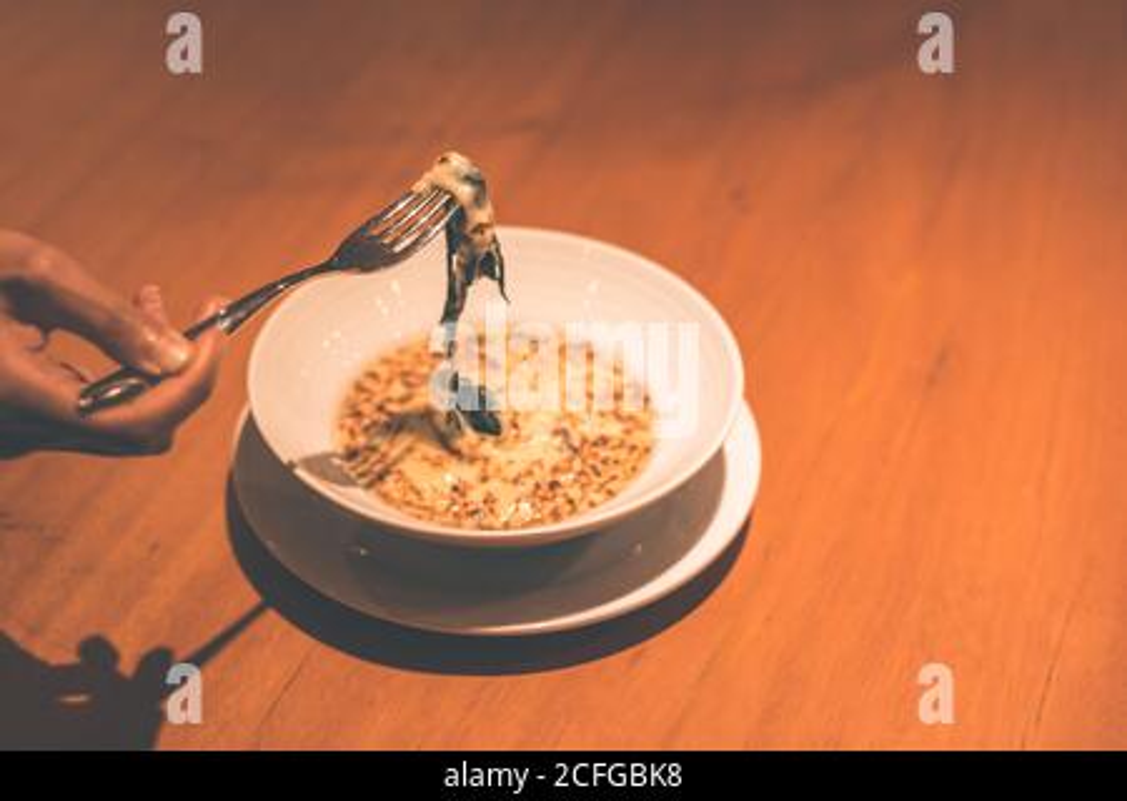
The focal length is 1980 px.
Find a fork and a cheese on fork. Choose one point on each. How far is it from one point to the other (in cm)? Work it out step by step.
Fork: at (349, 259), depth ≈ 85.0 cm
Cheese on fork: at (467, 229), depth ≈ 87.3 cm
Offset in the image plane ≈ 5.2 cm
Depth offset = 87.3 − 85.0 = 2.3 cm
Total distance = √(offset in the image plane² + depth offset²) = √(5.2² + 2.3²) = 5.7 cm
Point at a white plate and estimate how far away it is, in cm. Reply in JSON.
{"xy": [499, 574], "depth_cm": 85.8}
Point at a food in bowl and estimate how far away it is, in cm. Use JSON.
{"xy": [512, 466], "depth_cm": 89.8}
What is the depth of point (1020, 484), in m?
0.943
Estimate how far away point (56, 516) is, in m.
0.907
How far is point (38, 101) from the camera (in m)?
1.138
